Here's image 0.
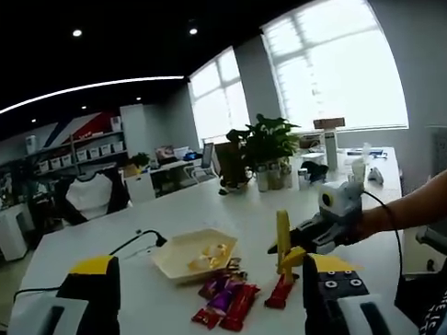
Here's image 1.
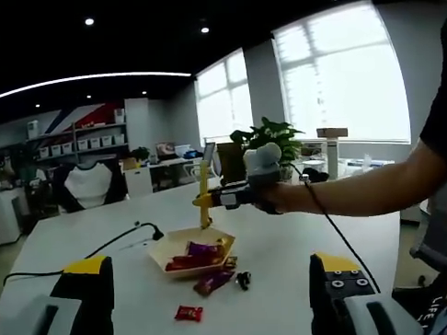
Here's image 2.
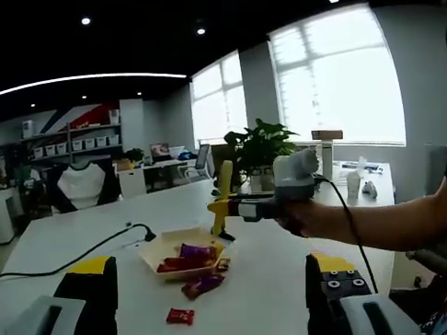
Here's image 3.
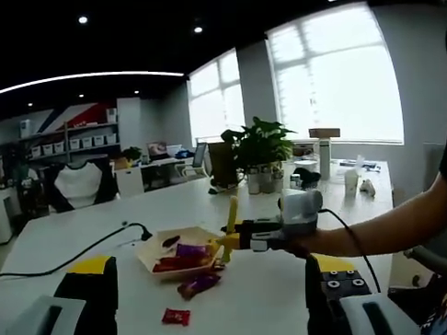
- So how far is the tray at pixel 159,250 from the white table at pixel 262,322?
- 0.31 m
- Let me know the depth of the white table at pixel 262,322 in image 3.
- 0.22 m
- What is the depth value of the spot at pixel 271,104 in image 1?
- 2.65 m
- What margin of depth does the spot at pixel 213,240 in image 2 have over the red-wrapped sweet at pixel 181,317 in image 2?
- 0.24 m
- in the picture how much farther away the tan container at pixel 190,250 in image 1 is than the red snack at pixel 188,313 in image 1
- 0.15 m
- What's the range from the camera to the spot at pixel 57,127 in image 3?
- 3.46 m
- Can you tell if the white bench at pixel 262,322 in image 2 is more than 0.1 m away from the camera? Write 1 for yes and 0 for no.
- 1
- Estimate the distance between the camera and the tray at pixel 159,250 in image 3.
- 0.43 m
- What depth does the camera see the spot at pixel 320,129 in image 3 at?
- 1.56 m
